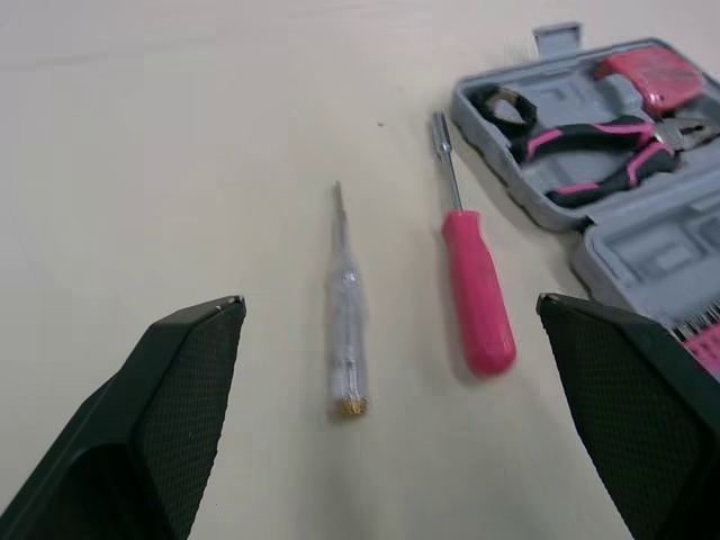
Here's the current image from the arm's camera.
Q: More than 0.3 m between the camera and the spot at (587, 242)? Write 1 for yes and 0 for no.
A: 0
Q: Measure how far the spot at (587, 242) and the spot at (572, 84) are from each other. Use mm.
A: 147 mm.
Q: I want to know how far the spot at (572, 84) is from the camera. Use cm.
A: 30.5 cm.
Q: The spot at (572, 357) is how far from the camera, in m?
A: 0.089 m.
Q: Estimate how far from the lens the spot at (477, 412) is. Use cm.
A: 18.9 cm.
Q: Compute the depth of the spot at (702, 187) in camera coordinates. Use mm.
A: 254 mm.
